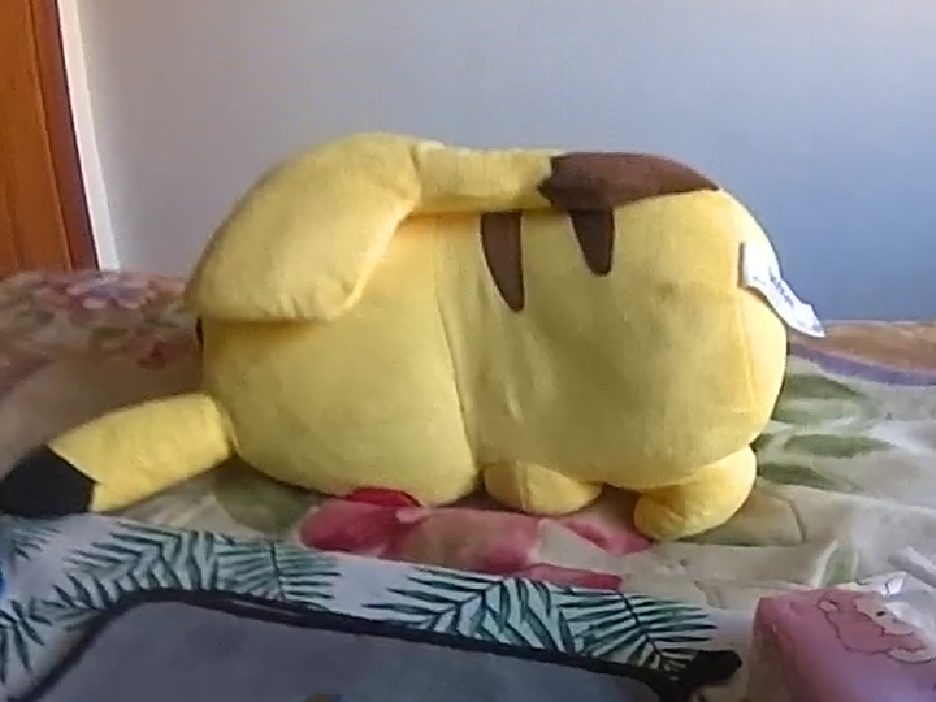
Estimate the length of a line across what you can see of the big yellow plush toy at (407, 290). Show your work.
Real size ≈ 21.3 cm
Edge pixels: (400, 490), (413, 139)
Size in the image = √((413 − 400)² + (490 − 139)²) = 351 px
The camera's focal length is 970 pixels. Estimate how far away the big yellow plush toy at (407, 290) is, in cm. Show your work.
Distance = focal length × real size / size in the image = 970 × 21.3 / 351 = 58.9 cm
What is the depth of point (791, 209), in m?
1.418
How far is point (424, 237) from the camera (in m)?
0.560
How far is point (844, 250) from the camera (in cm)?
142.2
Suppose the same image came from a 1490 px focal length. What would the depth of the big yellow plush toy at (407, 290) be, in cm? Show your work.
Distance = focal length × real size / size in the image = 1490 × 21.3 / 351 = 90.4 cm
